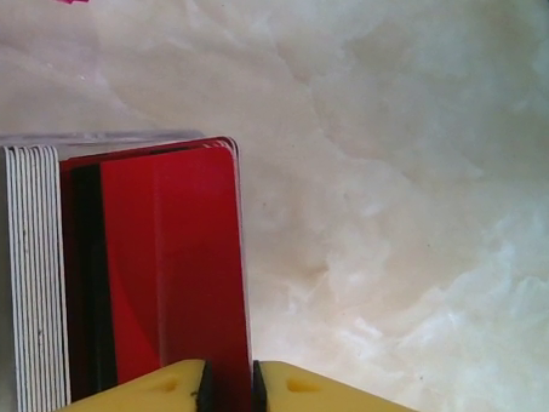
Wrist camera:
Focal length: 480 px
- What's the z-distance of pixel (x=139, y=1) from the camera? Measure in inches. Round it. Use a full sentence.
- Measured from the camera, pixel (x=139, y=1) is 6 in away.
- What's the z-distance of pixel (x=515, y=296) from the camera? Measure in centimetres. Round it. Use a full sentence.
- Looking through the camera, pixel (x=515, y=296) is about 21 cm away.
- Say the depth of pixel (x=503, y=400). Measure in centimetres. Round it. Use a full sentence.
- Measured from the camera, pixel (x=503, y=400) is 21 cm away.
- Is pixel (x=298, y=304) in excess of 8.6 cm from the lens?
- yes
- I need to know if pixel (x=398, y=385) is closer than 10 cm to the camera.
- no
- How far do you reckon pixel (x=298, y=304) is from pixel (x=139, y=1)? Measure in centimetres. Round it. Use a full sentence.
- The 3D distance between pixel (x=298, y=304) and pixel (x=139, y=1) comes to 12 cm.
